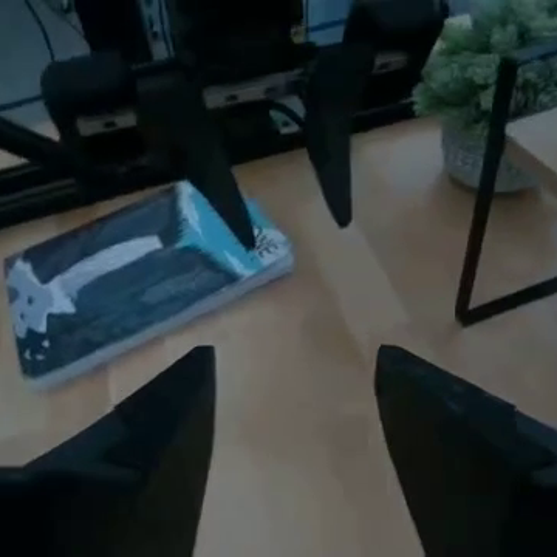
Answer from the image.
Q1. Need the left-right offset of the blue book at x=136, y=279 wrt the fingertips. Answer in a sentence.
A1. Taken left-right from the claw, the blue book at x=136, y=279 is located 10.0 centimetres to the left.

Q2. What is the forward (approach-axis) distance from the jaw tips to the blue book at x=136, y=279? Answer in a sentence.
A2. The fingertips would draw level with the blue book at x=136, y=279 after a forward move of 27.8 centimetres.

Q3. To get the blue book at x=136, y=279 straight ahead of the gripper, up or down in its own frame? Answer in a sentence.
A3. To aim directly at the blue book at x=136, y=279, the end effector must shift, in its own frame, down.

